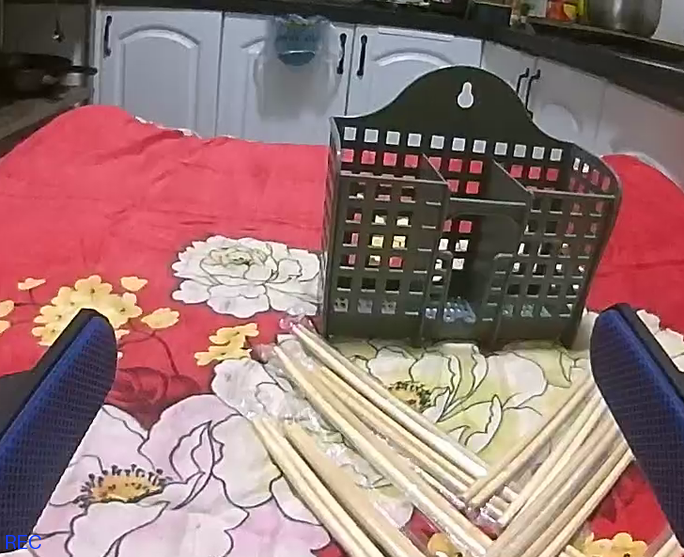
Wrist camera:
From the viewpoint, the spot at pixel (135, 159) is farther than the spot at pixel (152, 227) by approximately 0.141 m.
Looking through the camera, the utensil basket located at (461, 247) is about 0.353 m away.
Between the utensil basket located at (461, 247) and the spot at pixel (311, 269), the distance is 0.116 m.
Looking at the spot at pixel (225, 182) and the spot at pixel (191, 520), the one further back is the spot at pixel (225, 182).
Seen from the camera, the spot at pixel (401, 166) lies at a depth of 0.371 m.
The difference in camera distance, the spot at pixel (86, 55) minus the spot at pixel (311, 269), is 1.176 m.
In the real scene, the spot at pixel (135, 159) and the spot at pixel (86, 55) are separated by 1.293 m, point to point.
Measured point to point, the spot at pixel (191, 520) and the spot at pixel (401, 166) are 0.253 m apart.
